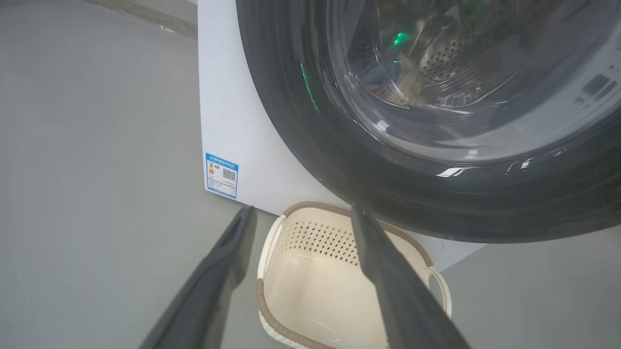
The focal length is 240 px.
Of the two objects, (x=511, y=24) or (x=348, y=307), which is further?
(x=348, y=307)

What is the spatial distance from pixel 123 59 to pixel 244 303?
87.2 centimetres

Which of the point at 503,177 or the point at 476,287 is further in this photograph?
the point at 476,287

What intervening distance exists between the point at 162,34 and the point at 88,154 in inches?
27.29

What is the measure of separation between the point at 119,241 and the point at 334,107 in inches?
17.26

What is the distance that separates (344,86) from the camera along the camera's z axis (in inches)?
11.97

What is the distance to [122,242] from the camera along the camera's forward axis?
415 mm

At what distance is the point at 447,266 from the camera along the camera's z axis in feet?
1.71

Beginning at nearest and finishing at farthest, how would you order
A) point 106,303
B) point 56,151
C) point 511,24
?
point 511,24 → point 106,303 → point 56,151

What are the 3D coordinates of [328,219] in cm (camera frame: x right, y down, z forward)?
(3.3, 9.4, 44.4)

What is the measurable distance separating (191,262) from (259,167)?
208 mm

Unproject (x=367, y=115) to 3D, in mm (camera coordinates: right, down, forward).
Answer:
(75, -70, 315)

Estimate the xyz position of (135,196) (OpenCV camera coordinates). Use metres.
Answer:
(-0.359, 0.056, 0.480)

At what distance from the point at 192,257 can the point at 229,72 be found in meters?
0.33

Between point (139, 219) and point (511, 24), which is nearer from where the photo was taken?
point (511, 24)

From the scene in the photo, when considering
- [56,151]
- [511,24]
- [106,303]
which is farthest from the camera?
[56,151]

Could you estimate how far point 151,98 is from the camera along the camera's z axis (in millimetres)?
703

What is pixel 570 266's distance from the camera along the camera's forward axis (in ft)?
2.26

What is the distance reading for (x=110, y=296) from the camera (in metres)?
0.36

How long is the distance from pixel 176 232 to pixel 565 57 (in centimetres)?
62.6

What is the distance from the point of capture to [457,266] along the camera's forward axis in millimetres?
572

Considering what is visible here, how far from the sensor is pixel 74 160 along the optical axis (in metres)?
0.49

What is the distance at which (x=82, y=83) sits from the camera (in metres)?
0.66
